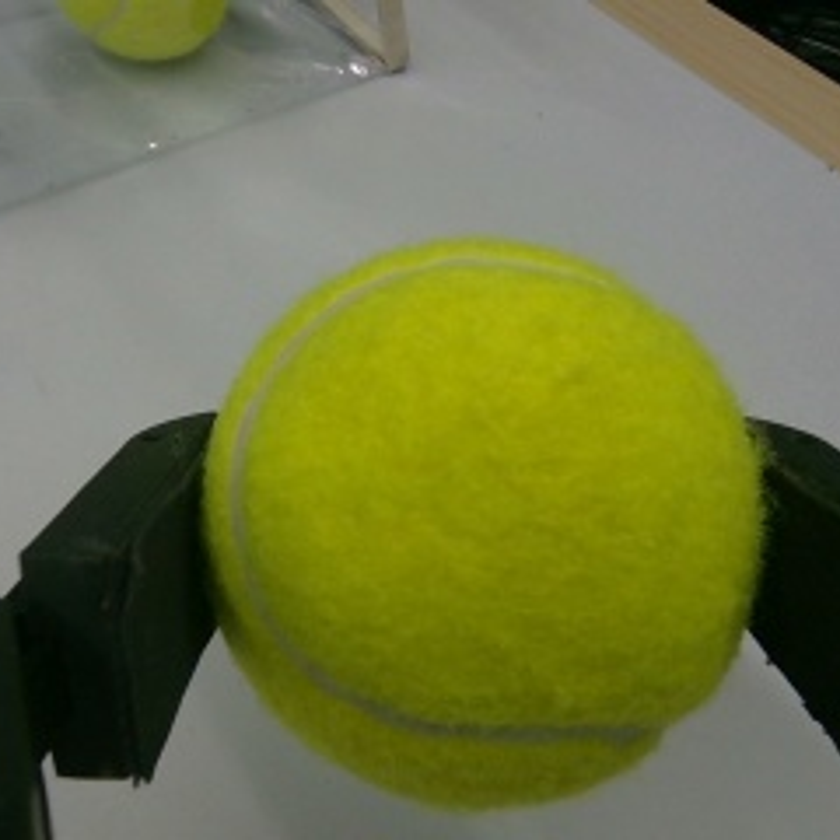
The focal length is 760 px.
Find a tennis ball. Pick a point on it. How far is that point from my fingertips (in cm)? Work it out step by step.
Where the fingertips would meet: at (465, 463), depth: about 11.2 cm
Tennis ball: at (484, 484), depth: about 7.1 cm
Forward = object depth - fingertip depth = 7.1 - 11.2 = -4.1 cm
Right of the fingertips: about -0.1 cm
Down from the fingertips: about 0.0 cm
Total distance = sqrt(forward^2 + right^2 + down^2) = sqrt((-4.1)^2 + (-0.1)^2 + 0.0^2) = 4.1 cm
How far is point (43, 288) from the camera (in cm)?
23.3
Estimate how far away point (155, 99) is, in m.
0.29
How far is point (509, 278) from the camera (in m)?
0.08
